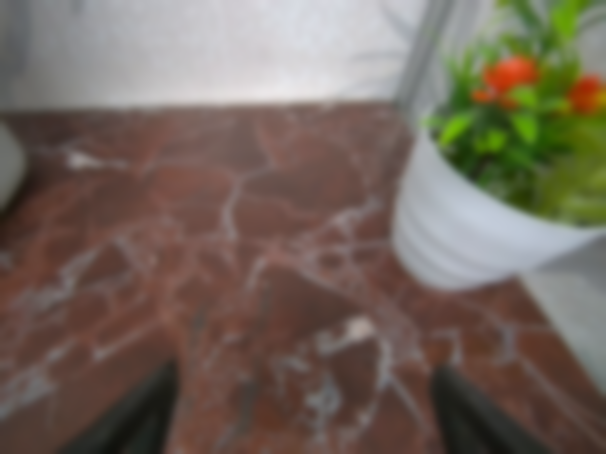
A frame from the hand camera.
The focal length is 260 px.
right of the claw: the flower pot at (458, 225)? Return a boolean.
true
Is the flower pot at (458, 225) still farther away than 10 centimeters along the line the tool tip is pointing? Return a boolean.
false
